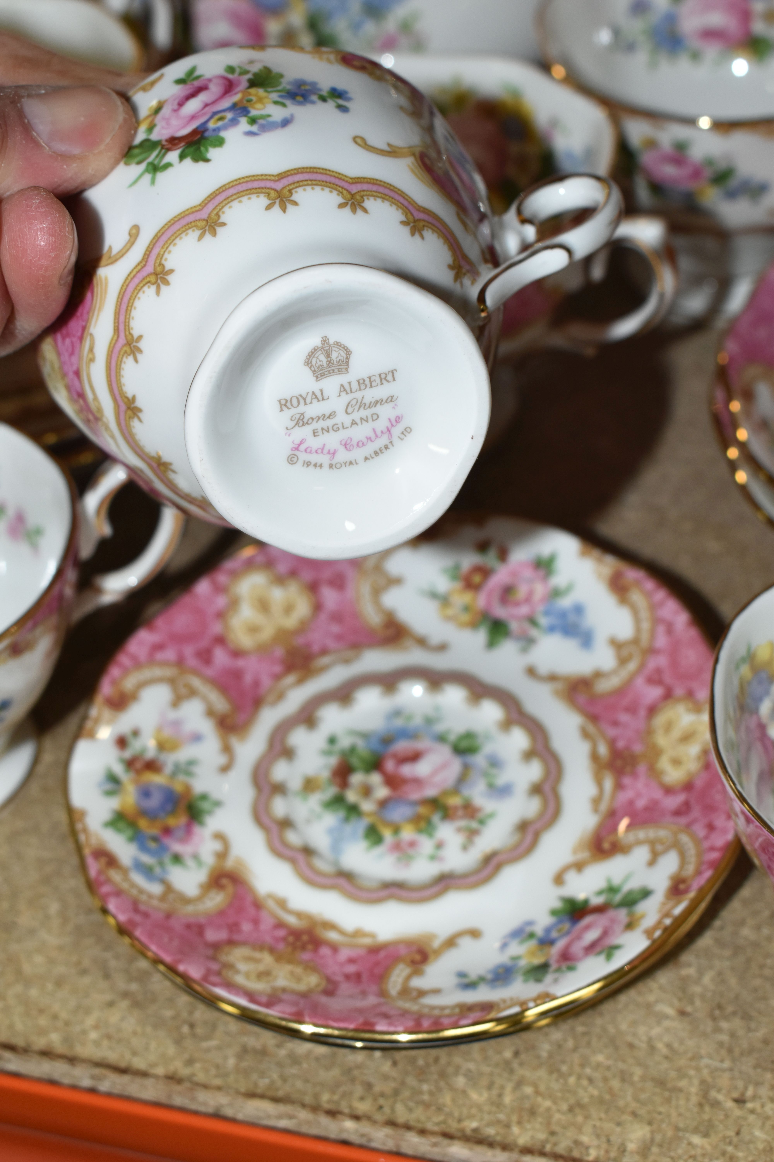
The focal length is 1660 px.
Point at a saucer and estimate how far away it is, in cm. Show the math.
Position in the image: (407, 783)
Endpoints: (73, 820), (709, 755)
Size in pixels = √((709 - 73)² + (820 - 755)²) = 639 px
True size ≈ 12.9 cm
Distance from the camera = focal length · true size / size in pixels = 1660 · 12.9 / 639 = 33.5 cm
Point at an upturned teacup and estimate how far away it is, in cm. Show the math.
Position in the image: (302, 299)
Endpoints: (163, 498), (432, 108)
Size in pixels = √((432 - 163)² + (498 - 108)²) = 474 px
True size ≈ 8.0 cm
Distance from the camera = focal length · true size / size in pixels = 1660 · 8.0 / 474 = 28.0 cm
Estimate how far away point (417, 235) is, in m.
0.28
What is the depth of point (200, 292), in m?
0.27
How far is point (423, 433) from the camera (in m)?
0.29
